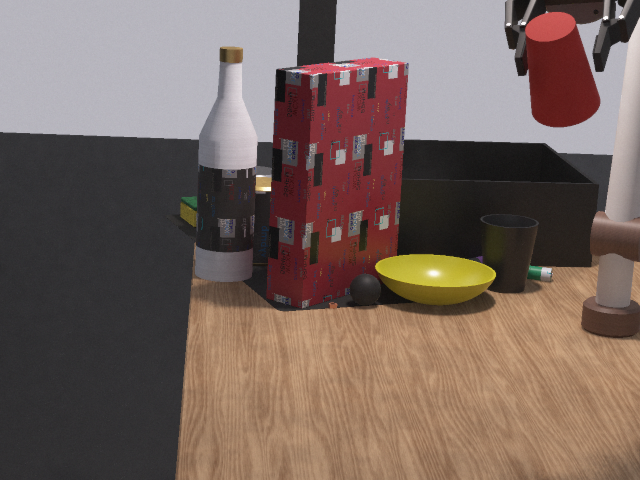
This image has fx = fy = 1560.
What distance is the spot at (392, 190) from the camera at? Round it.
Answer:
7 ft
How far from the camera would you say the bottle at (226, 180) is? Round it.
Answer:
7 ft
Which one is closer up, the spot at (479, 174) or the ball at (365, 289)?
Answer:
The ball at (365, 289)
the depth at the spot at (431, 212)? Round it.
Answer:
7 ft
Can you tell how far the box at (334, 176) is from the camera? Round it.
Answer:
6 ft
